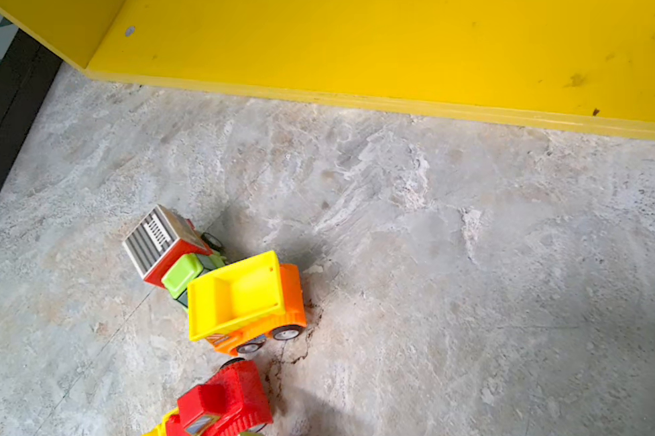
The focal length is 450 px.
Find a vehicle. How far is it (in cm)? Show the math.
Location: (248, 299)
Edge pixels: (189, 324), (301, 290)
Span in the image = √((301 − 189)² + (324 − 290)²) = 117 px
Physical span ≈ 4.9 cm
Depth = focal length × physical span ÷ span in the image = 450 × 4.9 ÷ 117 = 18.8 cm
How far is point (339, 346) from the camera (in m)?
0.20
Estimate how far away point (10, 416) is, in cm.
26.2
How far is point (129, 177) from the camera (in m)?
0.30
